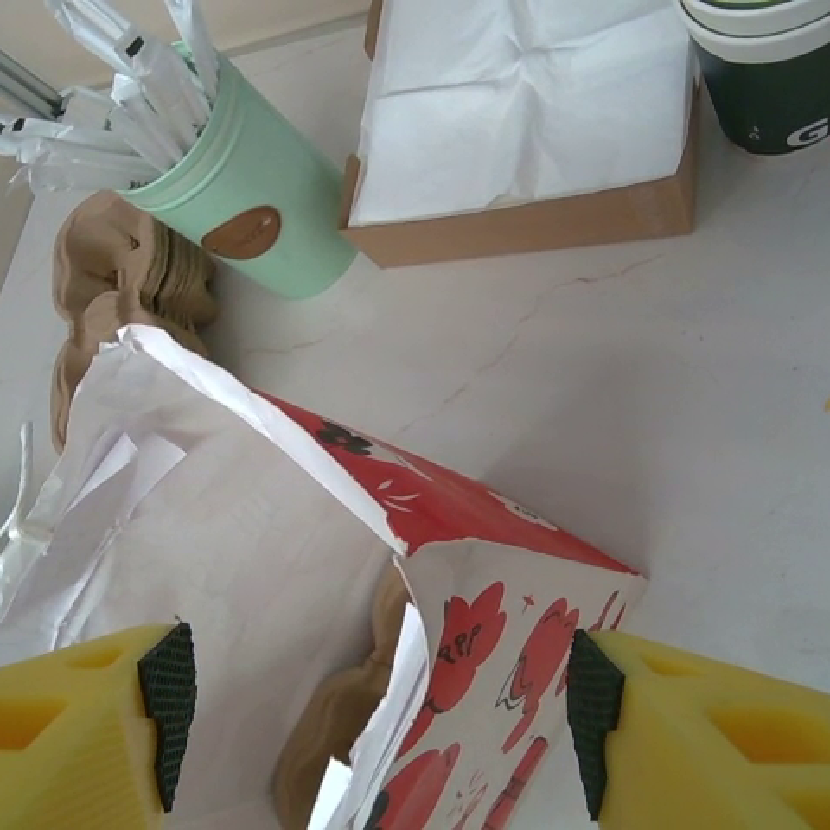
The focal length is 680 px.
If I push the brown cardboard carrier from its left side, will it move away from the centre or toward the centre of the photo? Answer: away from the centre
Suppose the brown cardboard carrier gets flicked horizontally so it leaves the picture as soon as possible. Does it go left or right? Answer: right
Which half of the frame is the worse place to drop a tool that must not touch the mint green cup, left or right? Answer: left
